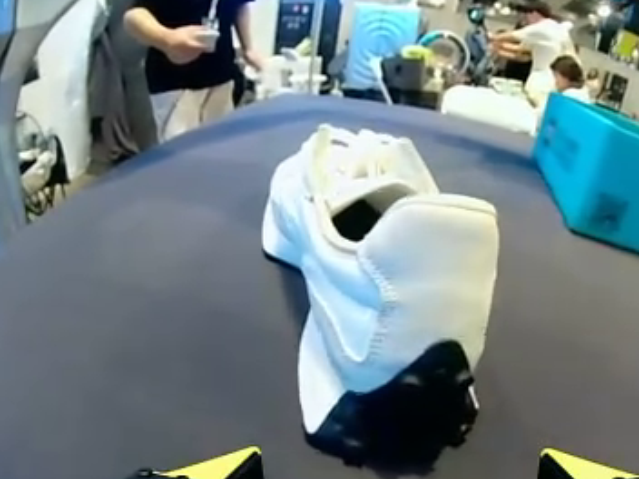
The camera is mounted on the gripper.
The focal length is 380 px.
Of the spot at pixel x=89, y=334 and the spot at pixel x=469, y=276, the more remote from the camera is the spot at pixel x=89, y=334.
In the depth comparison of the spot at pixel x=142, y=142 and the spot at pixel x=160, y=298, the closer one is the spot at pixel x=160, y=298.
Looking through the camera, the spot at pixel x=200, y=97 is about 144.8 centimetres away.
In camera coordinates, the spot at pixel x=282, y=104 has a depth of 88.4 centimetres.
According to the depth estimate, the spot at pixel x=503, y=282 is 28.7 centimetres from the camera.
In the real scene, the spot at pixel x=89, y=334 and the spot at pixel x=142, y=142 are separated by 284.4 centimetres, point to point.
